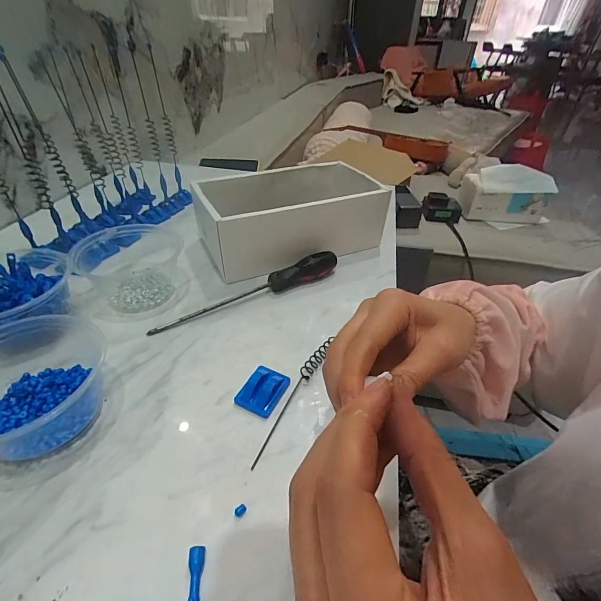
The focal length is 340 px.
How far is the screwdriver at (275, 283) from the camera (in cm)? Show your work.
Opposite edges: (147, 331), (334, 269)
Actual size parallel to the image plane ≈ 23.5 cm
Size in pixels = √((334 − 147)² + (331 − 269)²) = 197 px
Distance from the camera = focal length × actual size / size in pixels = 340 × 23.5 / 197 = 40.6 cm
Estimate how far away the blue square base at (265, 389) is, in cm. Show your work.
Opposite edges: (275, 370), (249, 411)
Actual size parallel to the image plane ≈ 4.3 cm
Size in pixels = √((275 − 249)² + (411 − 370)²) = 49 px
Distance from the camera = focal length × actual size / size in pixels = 340 × 4.3 / 49 = 29.8 cm
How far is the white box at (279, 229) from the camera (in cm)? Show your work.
Opposite edges: (197, 227), (392, 195)
Actual size parallel to the image plane ≈ 29.0 cm
Size in pixels = √((392 − 197)² + (227 − 195)²) = 198 px
Distance from the camera = focal length × actual size / size in pixels = 340 × 29.0 / 198 = 49.8 cm
